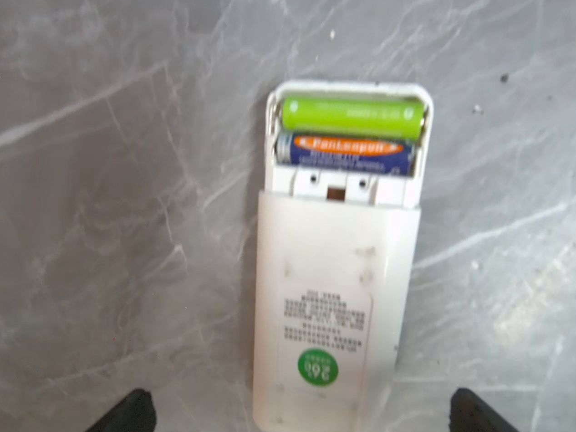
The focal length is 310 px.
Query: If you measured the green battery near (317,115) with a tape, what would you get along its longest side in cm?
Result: 4.4
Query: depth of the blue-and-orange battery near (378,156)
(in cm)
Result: 9.6
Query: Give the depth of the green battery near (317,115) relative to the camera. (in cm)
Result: 9.8
